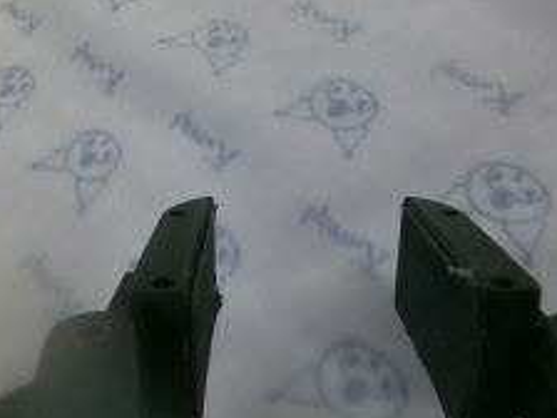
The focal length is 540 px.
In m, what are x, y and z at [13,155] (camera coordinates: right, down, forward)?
(-0.090, -0.018, 0.180)

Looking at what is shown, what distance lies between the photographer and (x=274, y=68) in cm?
18.3

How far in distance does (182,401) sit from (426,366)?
0.135ft

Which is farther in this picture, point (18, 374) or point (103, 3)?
point (103, 3)

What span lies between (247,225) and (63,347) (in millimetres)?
94

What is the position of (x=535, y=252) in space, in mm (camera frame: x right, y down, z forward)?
(64, 11, 137)

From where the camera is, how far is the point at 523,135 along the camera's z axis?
0.509 feet

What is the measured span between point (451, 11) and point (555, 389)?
15.1cm

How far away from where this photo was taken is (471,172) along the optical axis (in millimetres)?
152

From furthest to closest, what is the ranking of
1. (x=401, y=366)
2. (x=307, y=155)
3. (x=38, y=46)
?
1. (x=38, y=46)
2. (x=307, y=155)
3. (x=401, y=366)

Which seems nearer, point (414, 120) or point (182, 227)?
point (182, 227)

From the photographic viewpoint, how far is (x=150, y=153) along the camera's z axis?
175mm

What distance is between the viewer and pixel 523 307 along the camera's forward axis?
0.07m

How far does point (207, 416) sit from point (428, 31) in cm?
13.9

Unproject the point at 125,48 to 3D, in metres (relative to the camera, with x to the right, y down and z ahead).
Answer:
(-0.057, -0.060, 0.199)

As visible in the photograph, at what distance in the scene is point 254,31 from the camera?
0.20 m

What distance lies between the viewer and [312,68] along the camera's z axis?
0.18 meters

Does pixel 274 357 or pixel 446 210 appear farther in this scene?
pixel 274 357

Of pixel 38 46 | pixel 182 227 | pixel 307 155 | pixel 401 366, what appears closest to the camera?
pixel 182 227

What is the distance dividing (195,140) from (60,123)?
5.1 centimetres

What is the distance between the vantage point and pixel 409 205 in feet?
0.35

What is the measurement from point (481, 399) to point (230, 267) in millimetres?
86

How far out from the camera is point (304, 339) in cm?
13.5
